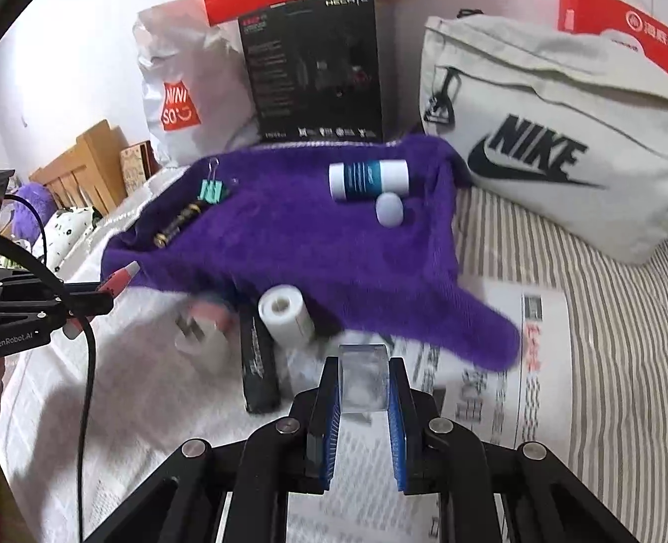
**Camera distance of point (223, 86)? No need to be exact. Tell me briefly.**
The estimated depth of point (223, 86) from the camera is 0.40 m.

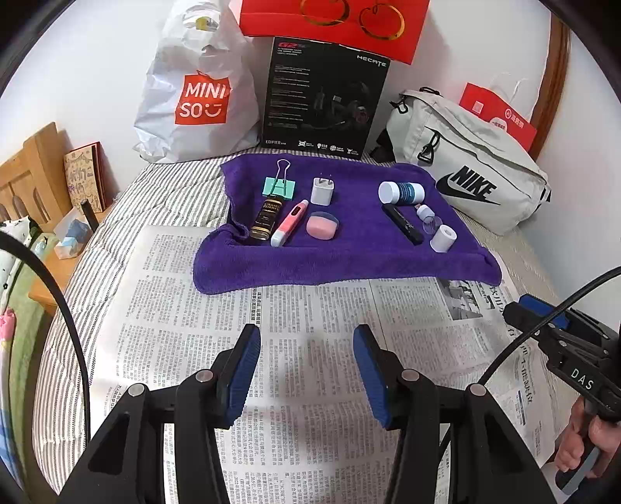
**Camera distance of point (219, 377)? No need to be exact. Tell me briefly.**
The estimated depth of point (219, 377) from the camera is 0.08 m.

